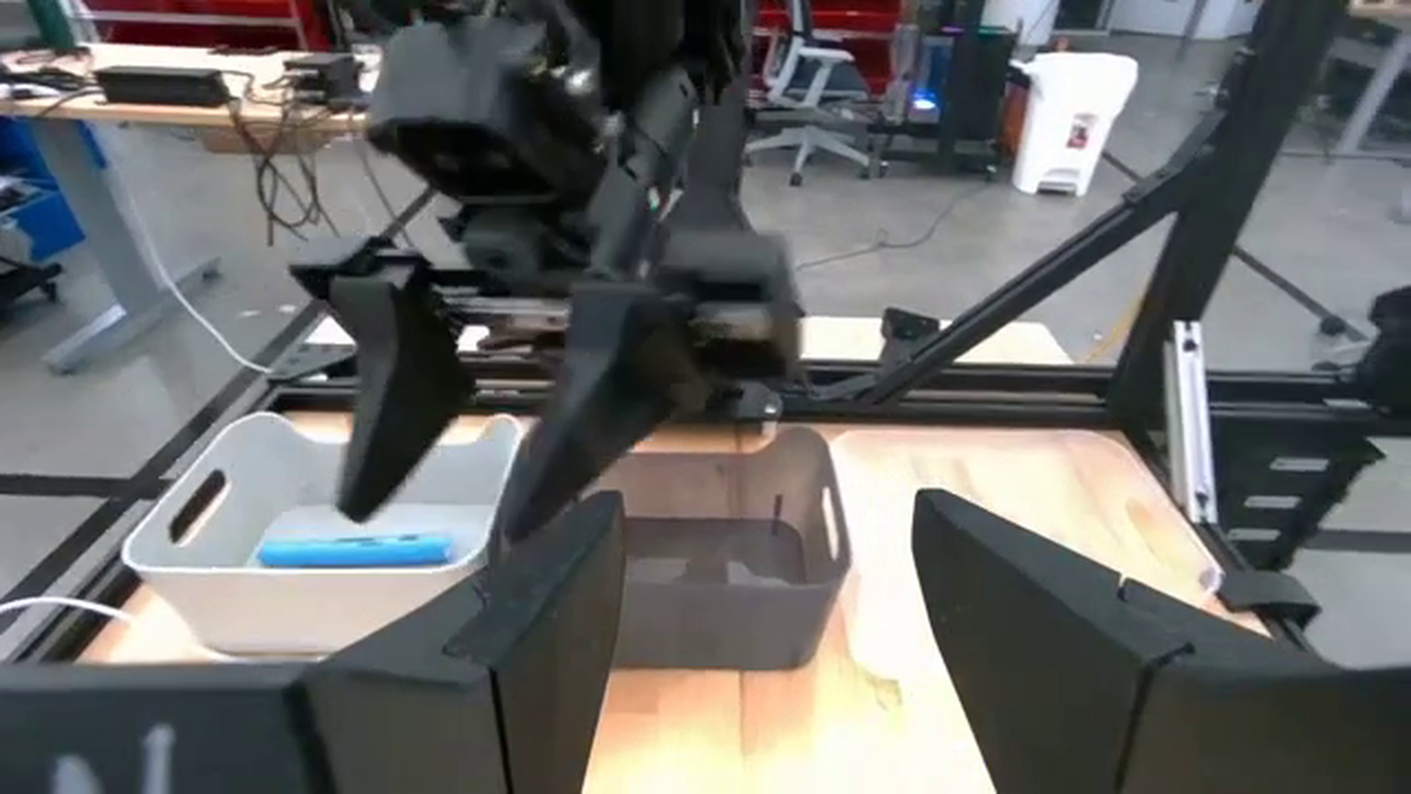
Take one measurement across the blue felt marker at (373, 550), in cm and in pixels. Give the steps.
Actual size ≈ 13.0 cm
Edge pixels: (259, 550), (450, 550)
Size in pixels = 450 - 259 = 191 px
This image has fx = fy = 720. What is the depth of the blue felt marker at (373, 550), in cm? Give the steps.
Depth = focal length * actual size / size in pixels = 720 * 13.0 / 191 = 49.0 cm
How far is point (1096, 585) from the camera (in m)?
0.07
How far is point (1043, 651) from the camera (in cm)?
7.3
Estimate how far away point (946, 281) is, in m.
2.72
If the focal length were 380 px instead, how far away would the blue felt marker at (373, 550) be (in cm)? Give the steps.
Depth = focal length * actual size / size in pixels = 380 * 13.0 / 191 = 25.9 cm
